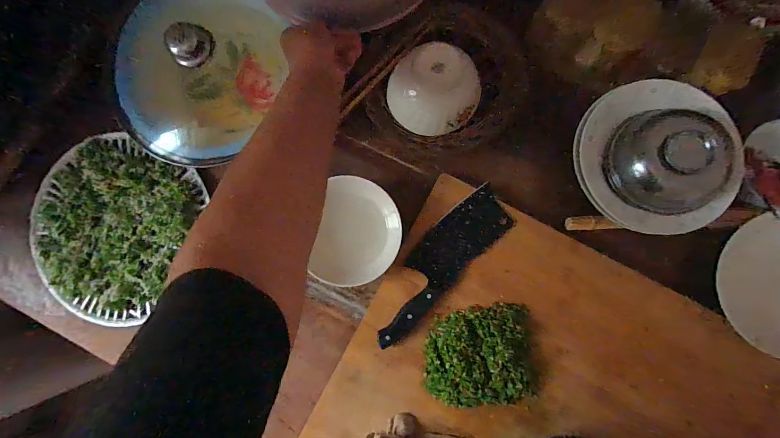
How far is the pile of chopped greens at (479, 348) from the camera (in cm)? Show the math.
Edges: (424, 355), (530, 355)
Physical span ≈ 15.3 cm
Span in the image = 530 − 424 = 106 px
Focal length ≈ 330 px
Depth = focal length × physical span ÷ span in the image = 330 × 15.3 ÷ 106 = 47.6 cm
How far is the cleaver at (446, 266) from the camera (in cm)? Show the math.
Edges: (502, 207), (377, 339)
Physical span ≈ 26.8 cm
Span in the image = √((502 − 377)² + (339 − 207)²) = 182 px
Depth = focal length × physical span ÷ span in the image = 330 × 26.8 ÷ 182 = 48.6 cm
